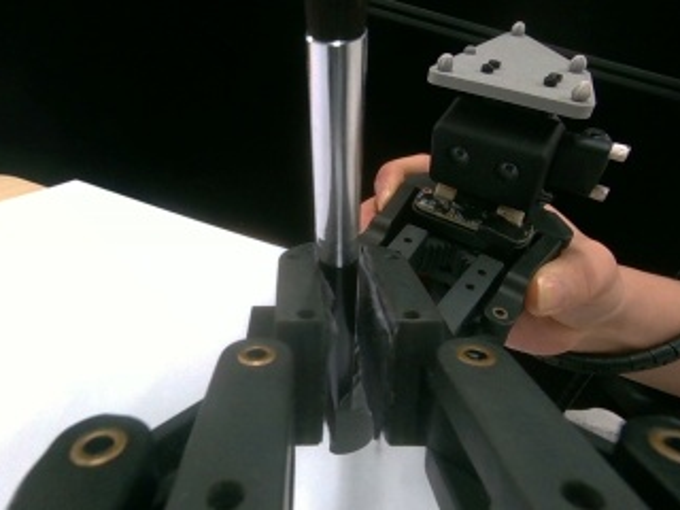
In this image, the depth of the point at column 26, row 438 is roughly 20.8 cm.
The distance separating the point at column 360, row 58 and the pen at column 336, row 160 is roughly 1.7 cm.
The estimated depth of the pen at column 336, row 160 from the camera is 7.9 cm.
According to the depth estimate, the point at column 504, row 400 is 6.5 cm from the camera.
